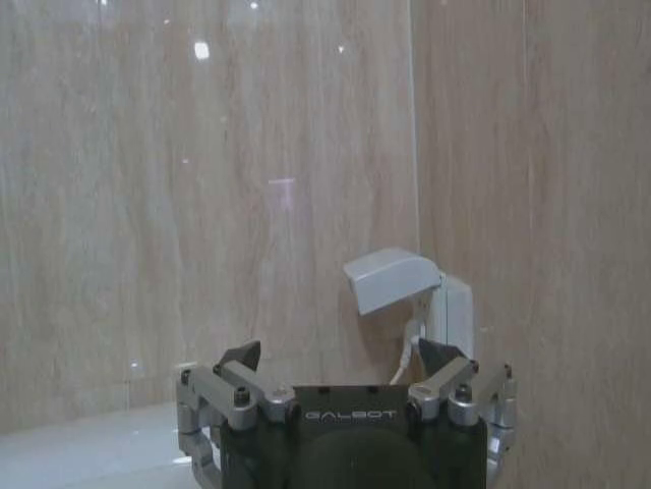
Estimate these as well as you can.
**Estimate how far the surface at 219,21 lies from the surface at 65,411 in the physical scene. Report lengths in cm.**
about 49.4 cm

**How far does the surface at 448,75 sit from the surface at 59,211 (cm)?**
about 57.5 cm

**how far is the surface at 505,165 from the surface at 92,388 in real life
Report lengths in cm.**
about 59.2 cm

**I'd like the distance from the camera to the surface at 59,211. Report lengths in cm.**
about 47.2 cm

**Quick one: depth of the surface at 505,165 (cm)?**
about 34.7 cm

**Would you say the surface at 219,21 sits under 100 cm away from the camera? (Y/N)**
Y

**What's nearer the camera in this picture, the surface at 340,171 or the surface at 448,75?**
the surface at 448,75

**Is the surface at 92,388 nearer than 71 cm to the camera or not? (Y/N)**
Y

